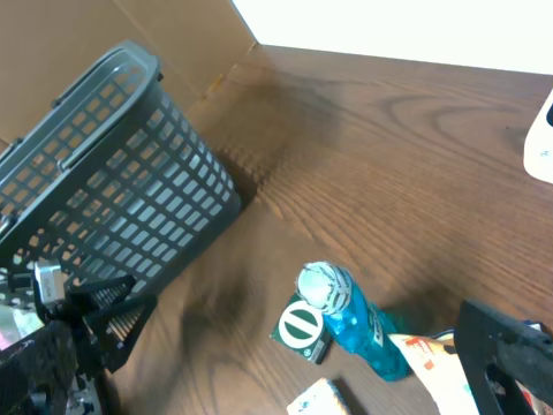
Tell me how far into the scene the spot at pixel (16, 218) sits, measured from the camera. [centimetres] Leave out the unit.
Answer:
42.7
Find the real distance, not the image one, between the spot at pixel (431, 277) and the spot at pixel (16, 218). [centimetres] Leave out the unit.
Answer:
48.7
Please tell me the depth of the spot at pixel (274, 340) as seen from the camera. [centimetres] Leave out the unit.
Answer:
47.8
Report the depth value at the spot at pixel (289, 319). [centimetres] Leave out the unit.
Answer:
45.4
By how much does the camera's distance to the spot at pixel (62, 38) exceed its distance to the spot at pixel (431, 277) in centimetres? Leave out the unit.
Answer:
32.9
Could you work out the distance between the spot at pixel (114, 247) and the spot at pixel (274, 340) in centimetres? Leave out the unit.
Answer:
26.1
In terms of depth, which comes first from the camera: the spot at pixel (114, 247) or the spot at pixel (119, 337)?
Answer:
spot at pixel (119, 337)
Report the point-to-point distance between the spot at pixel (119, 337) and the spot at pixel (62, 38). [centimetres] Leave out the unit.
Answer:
67.4
